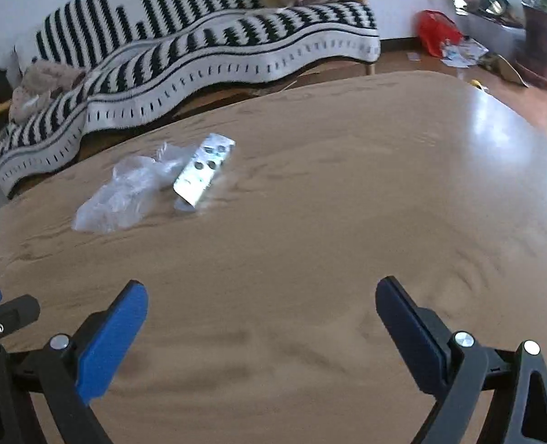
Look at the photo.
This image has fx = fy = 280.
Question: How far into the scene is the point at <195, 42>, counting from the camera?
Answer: Roughly 75.0 centimeters.

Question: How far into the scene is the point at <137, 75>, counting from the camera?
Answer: Roughly 73.1 centimeters.

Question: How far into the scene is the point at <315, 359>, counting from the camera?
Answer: Roughly 17.0 centimeters.

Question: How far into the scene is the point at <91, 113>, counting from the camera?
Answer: Roughly 71.5 centimeters.

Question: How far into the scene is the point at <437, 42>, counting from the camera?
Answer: Roughly 147.4 centimeters.

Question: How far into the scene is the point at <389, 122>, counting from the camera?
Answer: Roughly 32.2 centimeters.

